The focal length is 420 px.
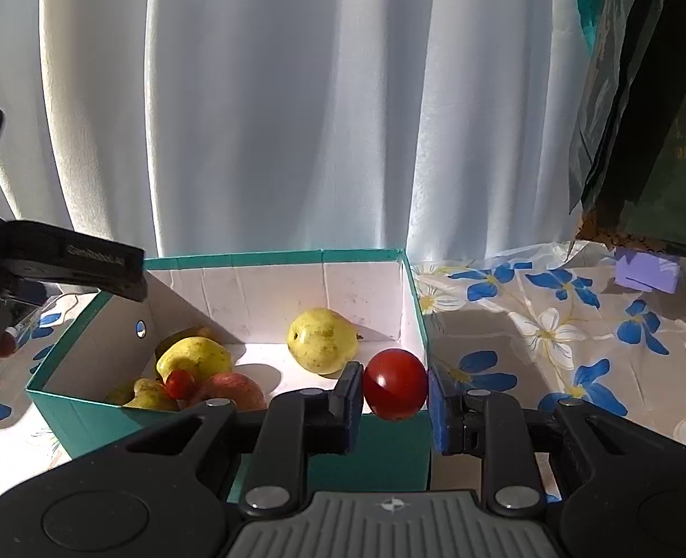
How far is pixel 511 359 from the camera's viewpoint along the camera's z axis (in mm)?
402

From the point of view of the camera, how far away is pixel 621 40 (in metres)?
0.242

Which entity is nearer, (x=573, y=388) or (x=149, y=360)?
(x=573, y=388)

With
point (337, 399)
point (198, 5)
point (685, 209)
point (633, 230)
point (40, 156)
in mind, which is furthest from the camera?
point (40, 156)

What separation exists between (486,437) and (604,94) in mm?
363

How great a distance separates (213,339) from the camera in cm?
42.1

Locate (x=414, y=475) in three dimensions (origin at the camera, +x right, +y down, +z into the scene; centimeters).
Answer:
(4.2, 12.4, 24.5)

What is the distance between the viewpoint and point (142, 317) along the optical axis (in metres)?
0.427

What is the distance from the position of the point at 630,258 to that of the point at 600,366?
0.128 m

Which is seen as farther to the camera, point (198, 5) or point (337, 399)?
point (198, 5)

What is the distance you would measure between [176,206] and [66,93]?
0.216m

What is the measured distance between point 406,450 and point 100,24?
54.8cm

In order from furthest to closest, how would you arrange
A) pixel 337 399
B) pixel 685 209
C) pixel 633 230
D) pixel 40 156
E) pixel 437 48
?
pixel 40 156 → pixel 437 48 → pixel 633 230 → pixel 685 209 → pixel 337 399

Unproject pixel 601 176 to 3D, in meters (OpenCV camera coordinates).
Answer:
(0.224, -0.090, 0.313)

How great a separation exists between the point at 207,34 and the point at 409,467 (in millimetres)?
471

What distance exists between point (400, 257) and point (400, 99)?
218 millimetres

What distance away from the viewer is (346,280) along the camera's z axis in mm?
413

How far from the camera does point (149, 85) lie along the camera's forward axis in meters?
0.417

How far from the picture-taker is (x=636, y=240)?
36.8 centimetres

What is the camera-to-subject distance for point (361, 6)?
419 millimetres

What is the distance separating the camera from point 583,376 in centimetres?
36.2

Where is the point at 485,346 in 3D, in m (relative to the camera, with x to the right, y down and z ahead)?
(0.149, 0.072, 0.426)

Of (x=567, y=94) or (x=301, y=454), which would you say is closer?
(x=301, y=454)
